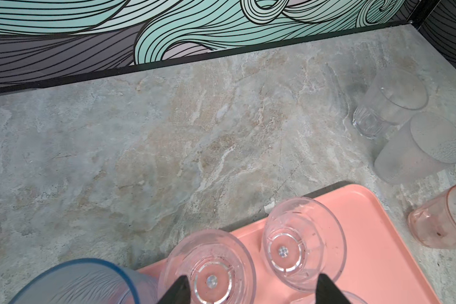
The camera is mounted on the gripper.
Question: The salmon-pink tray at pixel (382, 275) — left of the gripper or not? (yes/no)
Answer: no

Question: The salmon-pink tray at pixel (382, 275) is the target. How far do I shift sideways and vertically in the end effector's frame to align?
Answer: Right by 17.6 centimetres and down by 17.8 centimetres.

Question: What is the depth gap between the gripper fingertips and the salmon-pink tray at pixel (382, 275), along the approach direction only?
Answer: 13.2 centimetres.

